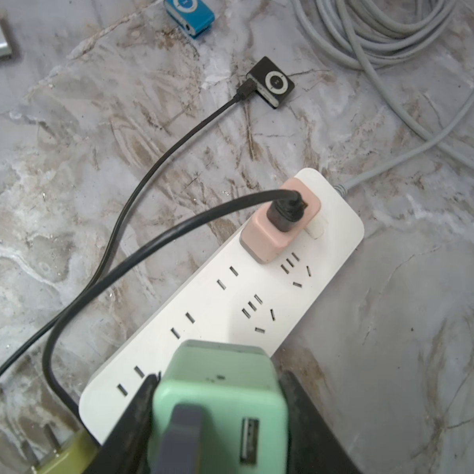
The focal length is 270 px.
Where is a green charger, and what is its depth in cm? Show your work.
Pixel: (218, 405)
Edges: (152, 407), (287, 407)
Apparent size = 287 - 152 = 135 px
Actual size ≈ 3.8 cm
Distance = focal length * actual size / apparent size = 270 * 3.8 / 135 = 7.6 cm
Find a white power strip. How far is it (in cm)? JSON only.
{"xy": [242, 301], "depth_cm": 18.3}
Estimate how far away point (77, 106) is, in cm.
21.8
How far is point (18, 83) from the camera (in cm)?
21.2
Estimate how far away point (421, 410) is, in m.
0.224
